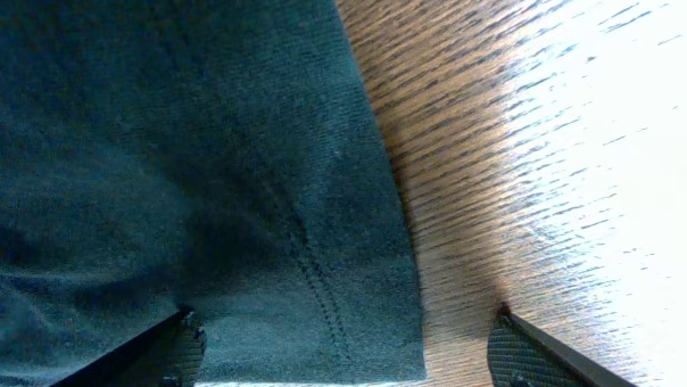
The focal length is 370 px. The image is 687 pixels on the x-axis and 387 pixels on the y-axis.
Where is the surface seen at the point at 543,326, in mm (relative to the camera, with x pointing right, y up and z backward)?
(51, -34, -94)

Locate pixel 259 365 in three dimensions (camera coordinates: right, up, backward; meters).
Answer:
(-0.026, -0.053, -0.113)

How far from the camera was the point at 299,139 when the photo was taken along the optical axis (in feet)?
0.220

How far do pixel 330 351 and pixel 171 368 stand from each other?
43 millimetres

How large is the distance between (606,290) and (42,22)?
0.400ft

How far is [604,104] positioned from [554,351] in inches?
1.82

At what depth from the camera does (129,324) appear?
0.345 ft

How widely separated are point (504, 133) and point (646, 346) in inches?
2.99

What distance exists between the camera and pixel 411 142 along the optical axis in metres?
0.069

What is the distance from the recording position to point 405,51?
0.060m

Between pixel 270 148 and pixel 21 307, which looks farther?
pixel 21 307

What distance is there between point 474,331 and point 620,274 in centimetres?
3.6

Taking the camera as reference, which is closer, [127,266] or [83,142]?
[83,142]

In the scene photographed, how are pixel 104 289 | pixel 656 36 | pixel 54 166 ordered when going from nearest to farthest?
pixel 656 36 < pixel 54 166 < pixel 104 289

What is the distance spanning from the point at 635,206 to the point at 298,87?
0.069 metres

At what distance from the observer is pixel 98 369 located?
0.063 m

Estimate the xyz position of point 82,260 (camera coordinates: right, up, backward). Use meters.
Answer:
(-0.066, -0.017, -0.093)

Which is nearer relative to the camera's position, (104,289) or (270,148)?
(270,148)

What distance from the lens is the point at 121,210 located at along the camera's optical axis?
83 mm

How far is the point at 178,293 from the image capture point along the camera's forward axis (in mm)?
97

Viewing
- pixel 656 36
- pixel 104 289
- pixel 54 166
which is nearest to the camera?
pixel 656 36

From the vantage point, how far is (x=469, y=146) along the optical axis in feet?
0.224

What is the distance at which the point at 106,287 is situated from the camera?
0.326 feet
